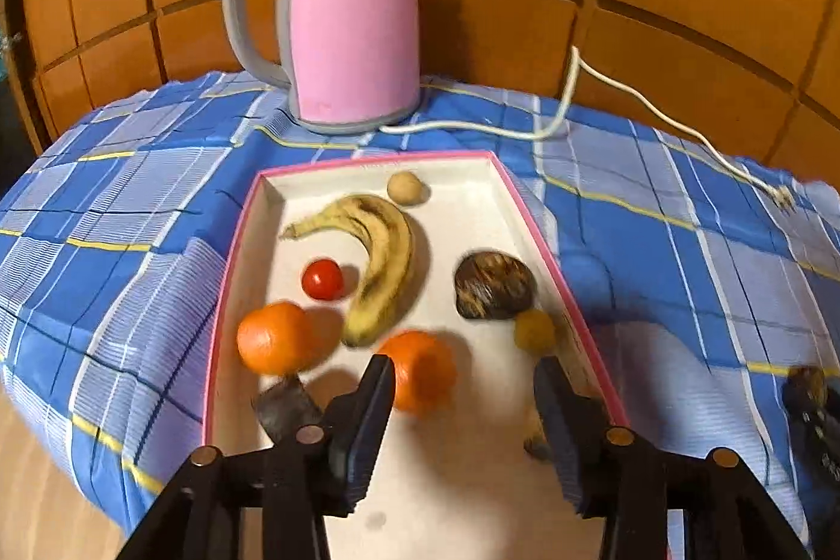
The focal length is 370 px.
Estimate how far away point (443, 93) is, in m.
0.414
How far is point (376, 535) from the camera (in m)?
0.129
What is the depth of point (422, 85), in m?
0.423
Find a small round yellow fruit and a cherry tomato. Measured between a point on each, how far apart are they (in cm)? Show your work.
Small round yellow fruit: pixel (534, 334), depth ≈ 18.9 cm
Cherry tomato: pixel (323, 283), depth ≈ 19.7 cm
Gap in the image plane ≈ 11.8 cm
Depth gap = 19.7 − 18.9 = 0.8 cm
Straight-line distance = √(gap in the image plane² + depth gap²) = √(11.8² + 0.8²) = 11.8 cm
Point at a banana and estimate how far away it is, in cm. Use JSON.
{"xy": [367, 218], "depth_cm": 22.7}
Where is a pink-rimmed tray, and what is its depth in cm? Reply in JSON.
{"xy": [464, 532], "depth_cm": 13.4}
